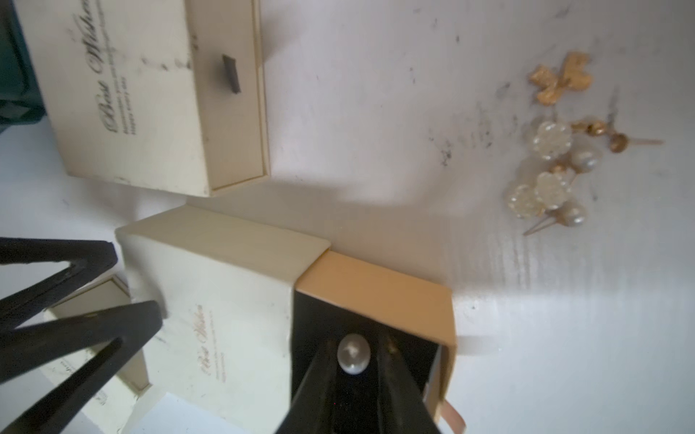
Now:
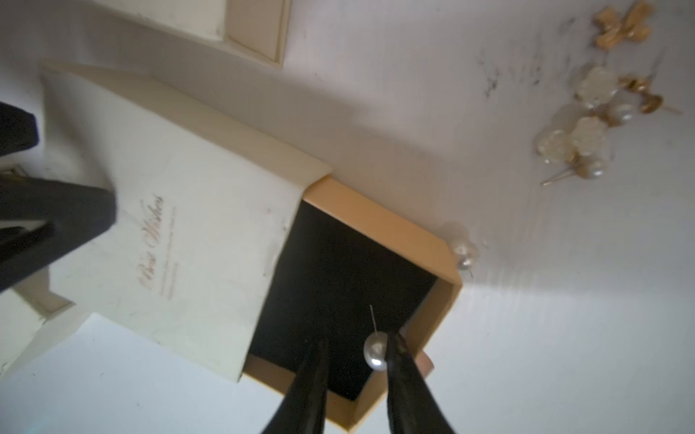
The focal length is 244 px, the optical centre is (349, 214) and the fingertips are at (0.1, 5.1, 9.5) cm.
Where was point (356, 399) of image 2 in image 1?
out of view
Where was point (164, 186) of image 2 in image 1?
[200, 297]
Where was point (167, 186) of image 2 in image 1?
[202, 297]
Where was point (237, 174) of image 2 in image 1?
[241, 282]
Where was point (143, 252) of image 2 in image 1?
[199, 347]
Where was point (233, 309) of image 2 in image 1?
[269, 386]
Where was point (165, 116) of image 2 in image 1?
[189, 249]
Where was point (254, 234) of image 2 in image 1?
[267, 325]
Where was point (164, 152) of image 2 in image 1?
[194, 273]
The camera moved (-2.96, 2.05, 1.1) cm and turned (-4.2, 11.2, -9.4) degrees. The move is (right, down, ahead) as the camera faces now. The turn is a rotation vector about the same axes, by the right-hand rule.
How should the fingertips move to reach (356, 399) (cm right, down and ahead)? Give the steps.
Match in image 1: out of view, so can't triangulate
Depth by eye ≈ 12.5 cm
Right of the camera ≈ 0.4 cm
Down from the camera ≈ 8.9 cm
From the fingertips = (right, down, depth) − fingertips = (0.4, 8.9, 12.5) − (0.1, 5.1, 9.5) = (0.3, 3.8, 3.0) cm
Between the fingers? no
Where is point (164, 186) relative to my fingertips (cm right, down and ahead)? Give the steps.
Match in image 1: (200, 297)
Lens distortion: small, but non-square pixels can throw off triangulation
Depth by eye ≈ 8.5 cm
Right of the camera = (x − centre x) × depth / focal length = (164 − 349) × 8.5 / 244 = -6.4 cm
Down from the camera = (y − centre y) × depth / focal length = (186 − 214) × 8.5 / 244 = -1.0 cm
From the fingertips = (right, down, depth) − fingertips = (-6.4, -1.0, 8.5) − (0.1, 5.1, 9.5) = (-6.5, -6.1, -1.0) cm
Between the fingers? no
